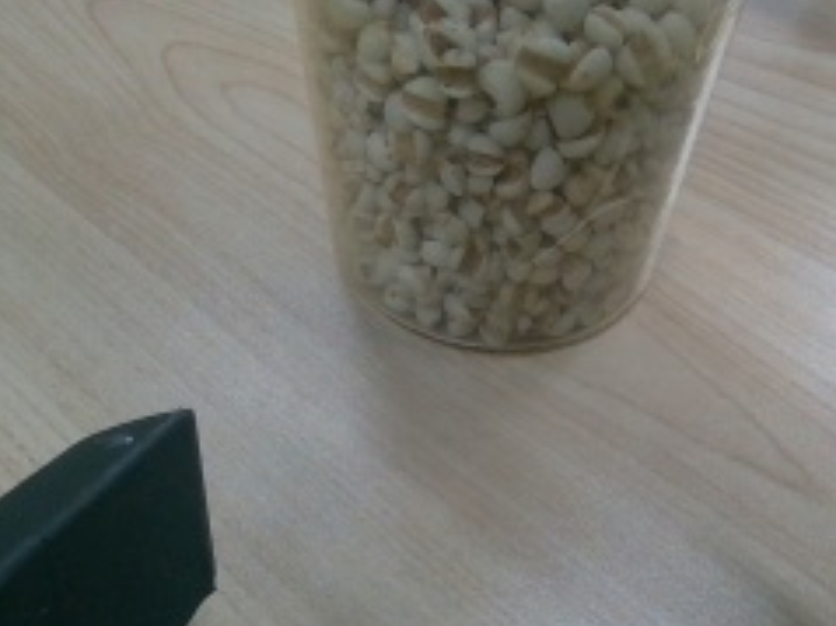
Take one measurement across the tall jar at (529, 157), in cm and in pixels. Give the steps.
True span ≈ 6.2 cm
Edge pixels: (323, 157), (687, 157)
Apparent span = 687 − 323 = 364 px
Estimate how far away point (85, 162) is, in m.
0.17
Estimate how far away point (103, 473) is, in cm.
7.2
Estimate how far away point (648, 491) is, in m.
0.14
